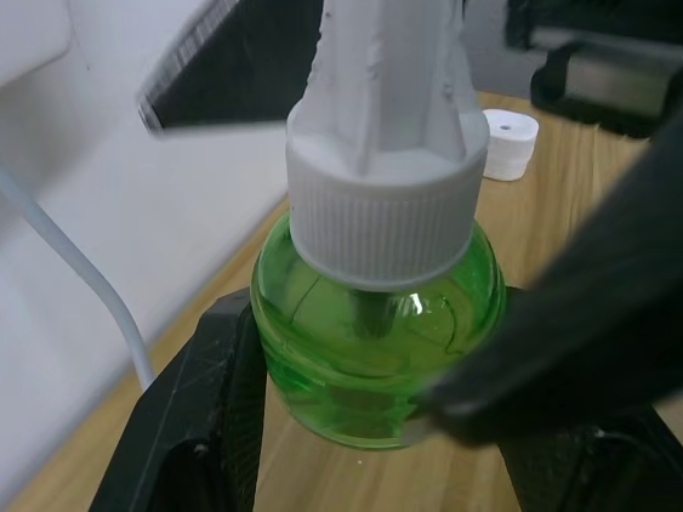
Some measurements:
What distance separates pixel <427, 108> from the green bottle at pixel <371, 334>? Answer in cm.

3.0 cm

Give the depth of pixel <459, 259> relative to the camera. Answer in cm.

6.2 cm

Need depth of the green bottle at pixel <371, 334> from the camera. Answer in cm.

6.6 cm

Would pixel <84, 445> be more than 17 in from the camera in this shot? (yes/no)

no

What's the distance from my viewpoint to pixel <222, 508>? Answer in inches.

2.4 in

